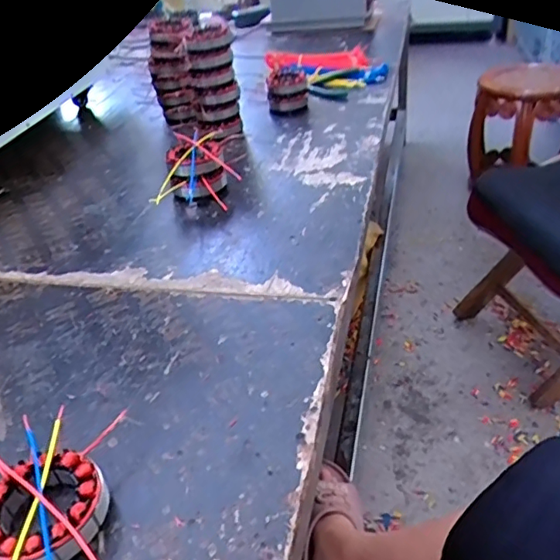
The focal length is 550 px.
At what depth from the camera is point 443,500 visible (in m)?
0.967

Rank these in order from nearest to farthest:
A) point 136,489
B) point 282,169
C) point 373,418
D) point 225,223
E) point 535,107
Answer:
point 136,489 < point 225,223 < point 282,169 < point 373,418 < point 535,107

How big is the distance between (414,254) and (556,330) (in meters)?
0.476

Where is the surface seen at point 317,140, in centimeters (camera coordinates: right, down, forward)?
(6.7, -25.0, 98.0)

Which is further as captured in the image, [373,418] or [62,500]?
[373,418]

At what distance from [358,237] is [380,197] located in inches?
36.88

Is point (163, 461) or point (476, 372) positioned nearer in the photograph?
point (163, 461)

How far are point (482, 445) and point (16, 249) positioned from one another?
2.862 ft

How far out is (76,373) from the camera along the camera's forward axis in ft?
1.761

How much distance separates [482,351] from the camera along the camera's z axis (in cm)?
123.8

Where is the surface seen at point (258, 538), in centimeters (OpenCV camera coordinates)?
(-1.5, 17.8, 37.7)

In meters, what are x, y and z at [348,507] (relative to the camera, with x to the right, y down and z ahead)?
(0.093, 0.308, 0.742)

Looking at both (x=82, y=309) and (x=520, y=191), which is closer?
(x=82, y=309)

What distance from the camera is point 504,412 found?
3.591 ft

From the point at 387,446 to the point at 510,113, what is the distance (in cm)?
110.5

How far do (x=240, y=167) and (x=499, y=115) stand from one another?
1.081m

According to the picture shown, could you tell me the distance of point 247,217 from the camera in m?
0.774

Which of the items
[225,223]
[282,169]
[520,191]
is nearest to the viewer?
[225,223]

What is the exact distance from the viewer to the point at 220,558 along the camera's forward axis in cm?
36.9

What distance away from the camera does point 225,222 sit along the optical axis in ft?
2.555

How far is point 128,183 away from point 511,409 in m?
0.851

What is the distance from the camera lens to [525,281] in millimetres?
1322

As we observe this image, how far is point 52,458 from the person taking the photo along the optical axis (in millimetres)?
418
